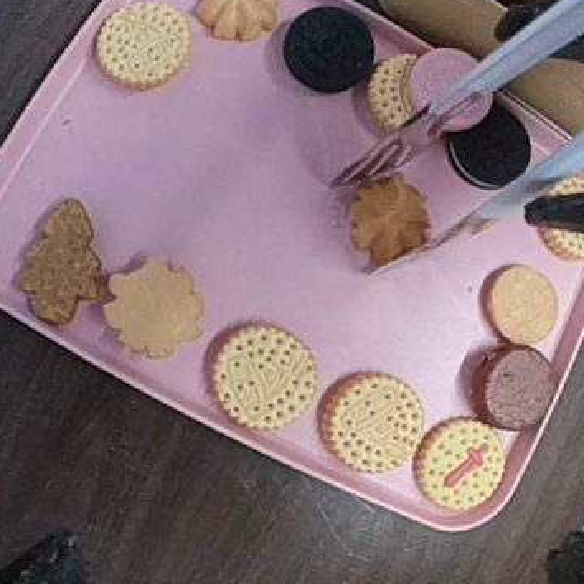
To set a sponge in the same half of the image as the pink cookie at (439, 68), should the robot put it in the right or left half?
right

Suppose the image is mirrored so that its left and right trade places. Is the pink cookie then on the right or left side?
left

